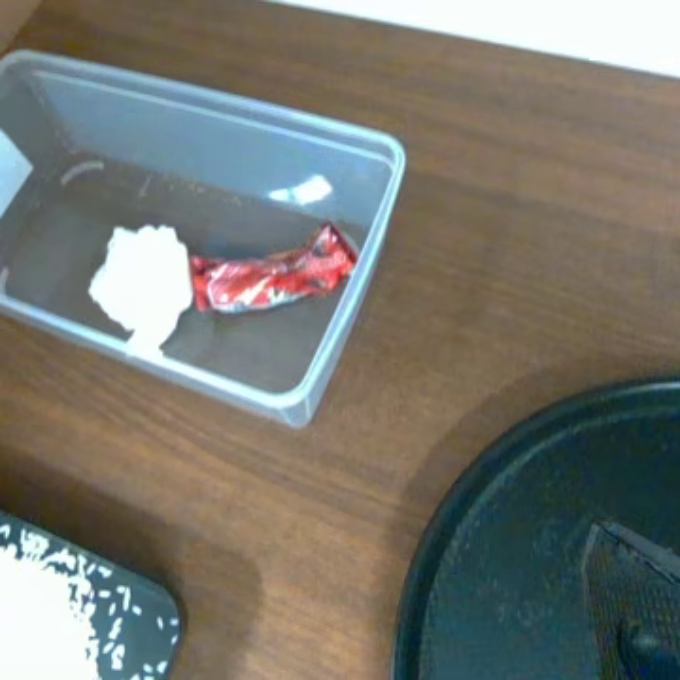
Prompt: Relative to the gripper, how far over to the left or right is the red wrapper @ (x=271, y=278)?
Response: Looks like 13 mm left.

Prompt: What is the current distance between the fingertips and the crumpled white tissue @ (x=142, y=284)?
Response: 372 mm from the fingertips.

Prompt: how far in front of the tool tip is the red wrapper @ (x=271, y=278), along the approach
Response: Close to 334 mm.

